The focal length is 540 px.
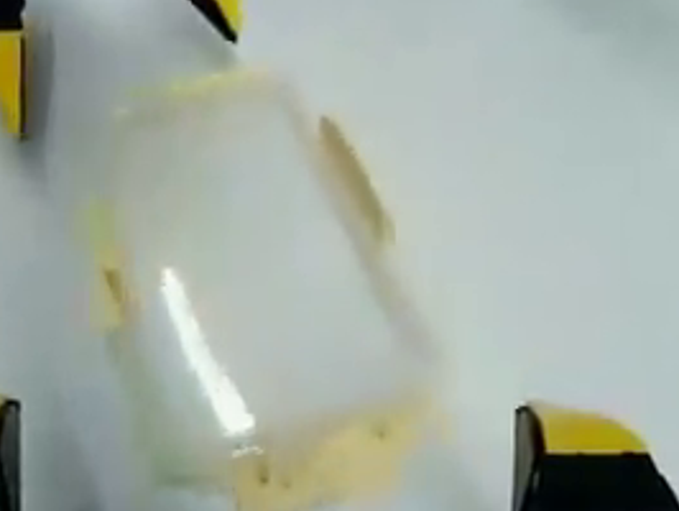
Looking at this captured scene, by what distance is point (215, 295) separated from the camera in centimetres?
20.2

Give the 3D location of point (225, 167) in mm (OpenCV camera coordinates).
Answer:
(-51, -39, 236)

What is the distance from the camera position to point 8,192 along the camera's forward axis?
0.703ft

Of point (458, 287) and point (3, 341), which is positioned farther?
point (458, 287)

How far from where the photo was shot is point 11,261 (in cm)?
19.7

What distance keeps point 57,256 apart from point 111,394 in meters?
0.066

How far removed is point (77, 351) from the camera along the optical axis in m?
0.182

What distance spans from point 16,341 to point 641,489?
0.662 ft

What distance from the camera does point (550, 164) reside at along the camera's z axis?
0.854 feet

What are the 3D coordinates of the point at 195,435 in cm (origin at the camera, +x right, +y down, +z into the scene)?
(-4.6, 6.2, 17.2)

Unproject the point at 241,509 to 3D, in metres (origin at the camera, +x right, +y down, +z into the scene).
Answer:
(-0.028, 0.084, 0.161)

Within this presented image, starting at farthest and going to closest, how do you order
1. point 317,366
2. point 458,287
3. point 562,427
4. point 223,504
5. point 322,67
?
point 322,67, point 458,287, point 317,366, point 223,504, point 562,427

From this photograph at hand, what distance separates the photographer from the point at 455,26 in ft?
1.052

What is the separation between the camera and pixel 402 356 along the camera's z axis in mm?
197

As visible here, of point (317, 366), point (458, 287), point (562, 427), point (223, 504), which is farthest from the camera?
point (458, 287)

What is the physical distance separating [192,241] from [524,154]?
0.168 m

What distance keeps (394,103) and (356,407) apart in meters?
0.159

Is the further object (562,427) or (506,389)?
(506,389)

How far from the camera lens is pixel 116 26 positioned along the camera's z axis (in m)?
0.289

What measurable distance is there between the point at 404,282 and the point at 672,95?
0.842ft

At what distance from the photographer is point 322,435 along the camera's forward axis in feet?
0.585

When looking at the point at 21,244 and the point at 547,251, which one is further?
the point at 547,251

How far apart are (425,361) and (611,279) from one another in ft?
0.329
